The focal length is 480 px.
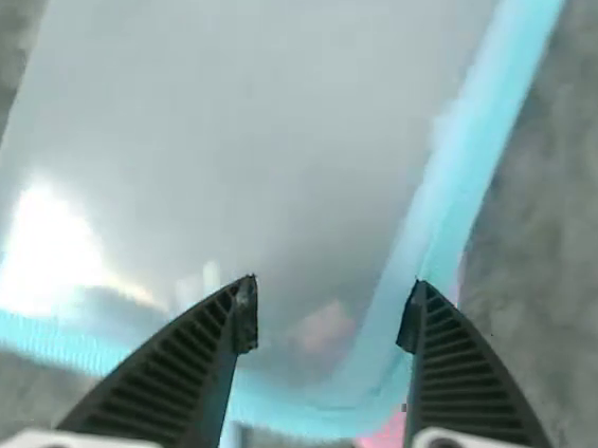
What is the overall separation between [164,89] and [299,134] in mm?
44

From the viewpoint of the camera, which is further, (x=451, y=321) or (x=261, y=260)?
(x=261, y=260)

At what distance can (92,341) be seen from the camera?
0.505 feet

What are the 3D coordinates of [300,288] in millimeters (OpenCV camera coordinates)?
(0, 21, 157)

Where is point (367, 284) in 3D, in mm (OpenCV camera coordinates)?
(23, 20, 158)

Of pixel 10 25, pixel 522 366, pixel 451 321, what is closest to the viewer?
pixel 451 321

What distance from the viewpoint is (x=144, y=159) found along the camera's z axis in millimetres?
150

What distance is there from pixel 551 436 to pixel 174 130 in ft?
0.547

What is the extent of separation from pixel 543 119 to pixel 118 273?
0.484 feet

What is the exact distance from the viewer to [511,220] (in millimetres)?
161

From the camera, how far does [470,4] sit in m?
0.152

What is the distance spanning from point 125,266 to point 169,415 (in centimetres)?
7.8

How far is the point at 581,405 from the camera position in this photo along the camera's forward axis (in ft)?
0.555

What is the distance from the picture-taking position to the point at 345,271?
157 mm

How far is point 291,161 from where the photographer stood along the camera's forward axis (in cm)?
15.3

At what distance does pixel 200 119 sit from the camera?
150 millimetres

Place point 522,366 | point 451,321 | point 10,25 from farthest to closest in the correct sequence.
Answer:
point 522,366 > point 10,25 > point 451,321

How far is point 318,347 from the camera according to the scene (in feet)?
0.520

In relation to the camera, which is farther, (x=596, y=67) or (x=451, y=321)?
(x=596, y=67)

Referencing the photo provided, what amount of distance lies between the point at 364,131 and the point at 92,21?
0.090m

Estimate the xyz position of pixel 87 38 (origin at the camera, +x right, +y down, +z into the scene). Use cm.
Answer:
(-6.4, -5.7, 14.5)

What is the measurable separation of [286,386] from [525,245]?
0.303 feet
